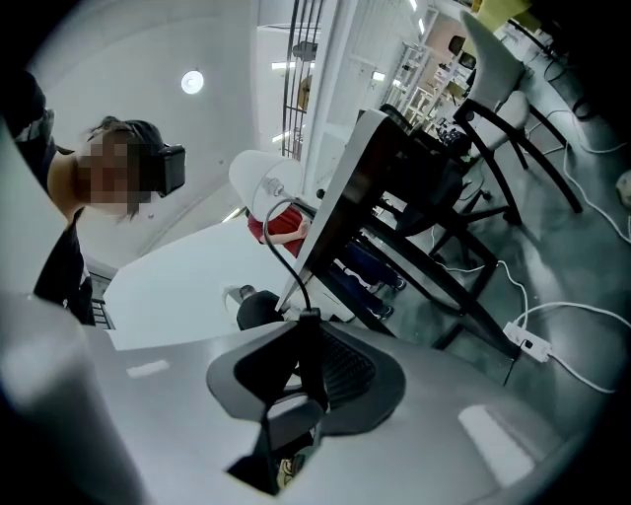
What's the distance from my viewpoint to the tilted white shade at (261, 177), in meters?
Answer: Roughly 0.33 meters.
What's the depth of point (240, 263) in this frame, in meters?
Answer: Roughly 2.27 meters.
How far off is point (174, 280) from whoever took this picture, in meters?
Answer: Roughly 1.88 meters.
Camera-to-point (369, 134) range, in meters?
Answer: Roughly 0.09 meters.
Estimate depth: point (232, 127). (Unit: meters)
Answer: Roughly 3.44 meters.
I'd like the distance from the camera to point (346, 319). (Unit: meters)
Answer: Roughly 1.85 meters.
